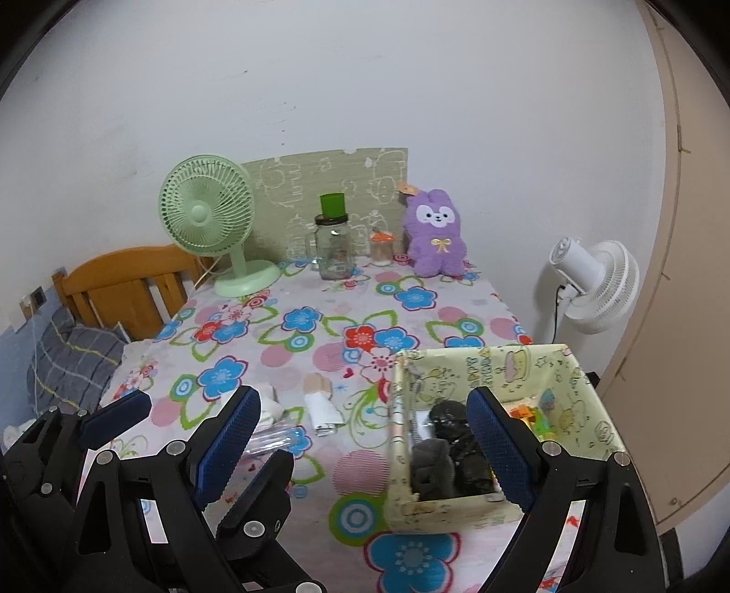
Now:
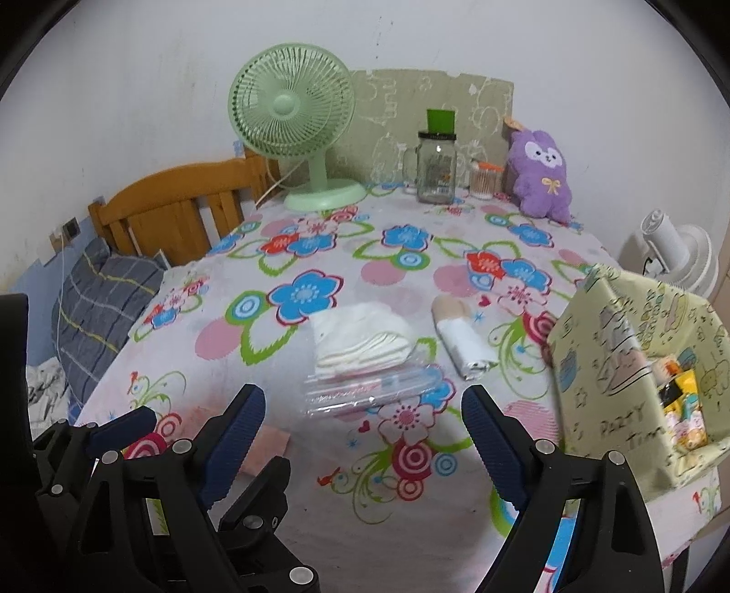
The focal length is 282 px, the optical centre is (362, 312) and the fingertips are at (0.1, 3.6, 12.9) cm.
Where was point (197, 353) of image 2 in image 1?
[152, 422]
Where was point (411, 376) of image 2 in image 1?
[279, 435]
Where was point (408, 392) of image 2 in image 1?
[275, 445]
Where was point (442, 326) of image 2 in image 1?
[306, 398]
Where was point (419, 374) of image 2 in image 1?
[285, 433]
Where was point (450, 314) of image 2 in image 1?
[312, 389]
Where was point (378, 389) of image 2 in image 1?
[257, 444]
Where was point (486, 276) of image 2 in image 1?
[356, 350]
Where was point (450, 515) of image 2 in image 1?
[301, 524]
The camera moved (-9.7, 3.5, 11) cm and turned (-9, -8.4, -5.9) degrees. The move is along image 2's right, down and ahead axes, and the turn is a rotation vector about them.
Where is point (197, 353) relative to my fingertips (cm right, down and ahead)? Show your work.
In image 1: (152, 422)
Lens distortion: too large to triangulate
Depth ≈ 24.6 cm
Right of the camera ≈ -16.6 cm
Down from the camera ≈ 4.1 cm
Offset = (right, down, depth) − fingertips = (-16.6, 4.1, 24.6) − (0.1, 3.6, 12.9) = (-16.7, 0.5, 11.7) cm
If I closed now, would that point be between the fingertips? no
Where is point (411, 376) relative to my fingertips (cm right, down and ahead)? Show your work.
In image 1: (279, 435)
Lens distortion: too large to triangulate
Depth ≈ 19.4 cm
Right of the camera ≈ 3.5 cm
Down from the camera ≈ 4.5 cm
Offset = (right, down, depth) − fingertips = (3.5, 4.5, 19.4) − (0.1, 3.6, 12.9) = (3.4, 0.9, 6.5) cm
If I closed now, would that point be between the fingertips? no
